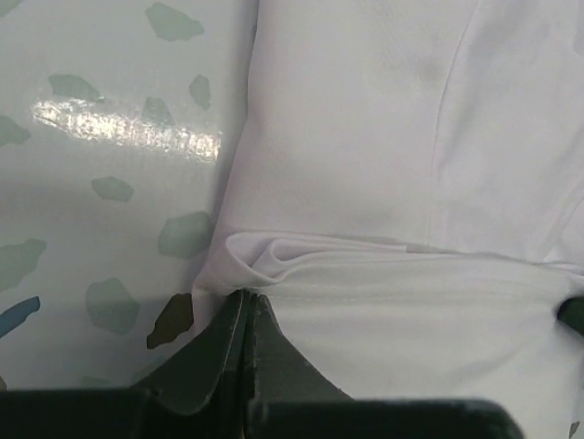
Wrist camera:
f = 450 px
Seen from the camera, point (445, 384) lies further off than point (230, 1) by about 0.072 m.
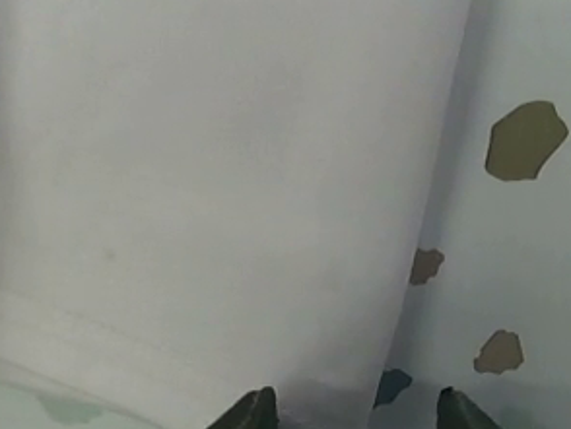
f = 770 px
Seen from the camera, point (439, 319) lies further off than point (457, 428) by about 0.031 m.
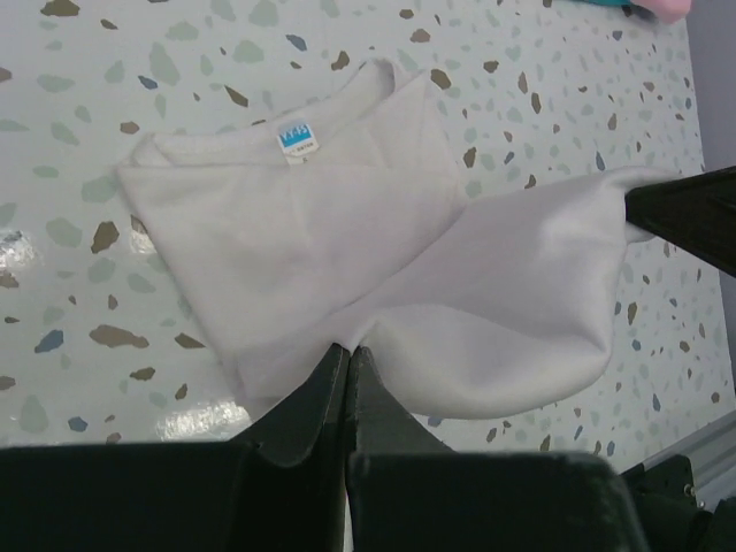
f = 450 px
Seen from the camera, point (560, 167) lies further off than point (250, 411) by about 0.149 m.
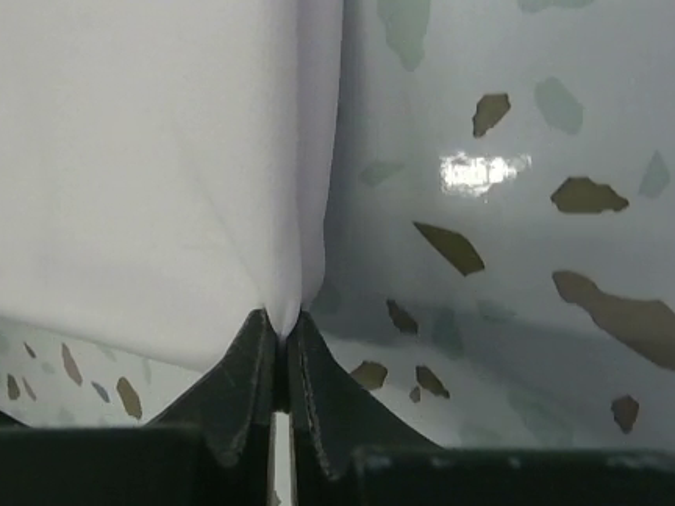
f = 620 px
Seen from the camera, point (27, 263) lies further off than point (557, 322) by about 0.085 m.
